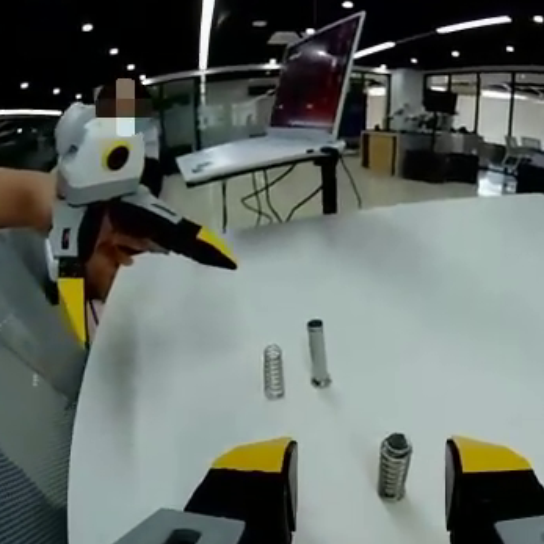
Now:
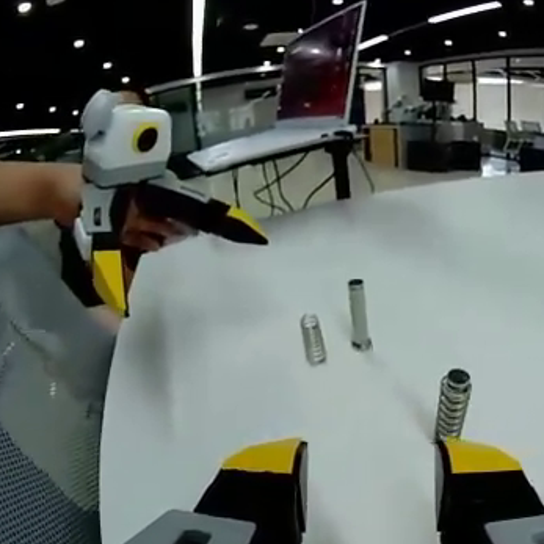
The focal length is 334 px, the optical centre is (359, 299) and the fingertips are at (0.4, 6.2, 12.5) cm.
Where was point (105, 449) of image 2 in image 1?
[74, 459]
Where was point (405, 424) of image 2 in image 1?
[357, 469]
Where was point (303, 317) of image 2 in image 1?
[267, 347]
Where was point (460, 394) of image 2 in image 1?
[399, 458]
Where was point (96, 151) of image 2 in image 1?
[67, 167]
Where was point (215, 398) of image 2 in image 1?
[175, 425]
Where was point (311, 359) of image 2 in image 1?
[270, 393]
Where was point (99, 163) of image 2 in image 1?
[69, 181]
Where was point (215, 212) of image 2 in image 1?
[186, 233]
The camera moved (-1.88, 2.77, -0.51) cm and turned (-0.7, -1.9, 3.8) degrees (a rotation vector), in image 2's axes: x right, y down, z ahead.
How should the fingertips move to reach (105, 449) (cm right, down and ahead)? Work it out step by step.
Same point in image 1: (74, 459)
Lens distortion: too large to triangulate
Depth by eye ≈ 17.3 cm
Right of the camera ≈ -18.6 cm
Down from the camera ≈ 11.0 cm
From the fingertips = (right, down, depth) - fingertips = (-18.6, 11.0, 17.3) - (0.4, 6.2, 12.5) = (-19.0, 4.8, 4.8) cm
Between the fingers? no
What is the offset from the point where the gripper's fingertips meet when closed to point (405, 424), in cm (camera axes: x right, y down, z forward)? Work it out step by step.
Same point in image 1: (357, 469)
Lens distortion: too large to triangulate
Depth by eye ≈ 19.8 cm
Right of the camera ≈ 2.9 cm
Down from the camera ≈ 7.9 cm
From the fingertips = (right, down, depth) - fingertips = (2.9, 7.9, 19.8) - (0.4, 6.2, 12.5) = (2.5, 1.7, 7.3) cm
Between the fingers? no
